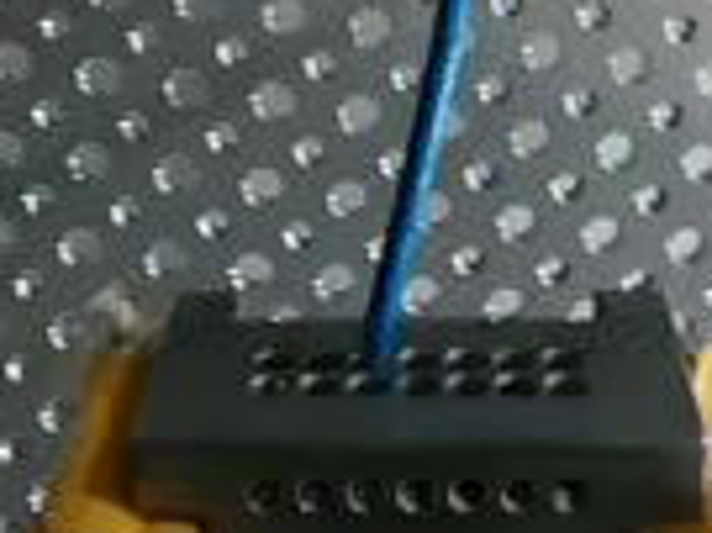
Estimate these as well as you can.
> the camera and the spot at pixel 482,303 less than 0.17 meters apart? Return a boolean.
False
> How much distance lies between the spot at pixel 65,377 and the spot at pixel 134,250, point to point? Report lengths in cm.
Somewhere around 3.4 centimeters.
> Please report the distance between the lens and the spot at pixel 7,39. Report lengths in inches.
About 14.1 inches.
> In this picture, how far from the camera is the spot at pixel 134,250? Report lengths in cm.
I'd say 36.8 centimeters.
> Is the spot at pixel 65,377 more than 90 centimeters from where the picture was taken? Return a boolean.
False
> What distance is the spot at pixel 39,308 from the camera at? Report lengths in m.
Roughly 0.371 meters.
